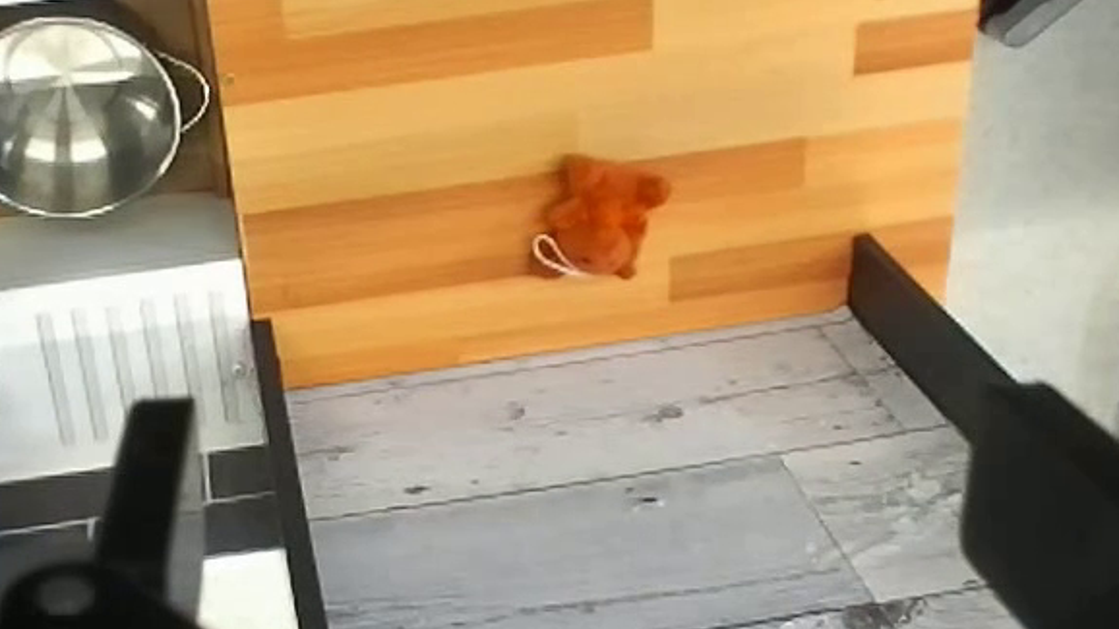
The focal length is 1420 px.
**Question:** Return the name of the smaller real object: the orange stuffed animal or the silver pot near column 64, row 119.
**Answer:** the orange stuffed animal

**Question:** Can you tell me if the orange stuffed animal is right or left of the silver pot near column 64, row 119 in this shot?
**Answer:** right

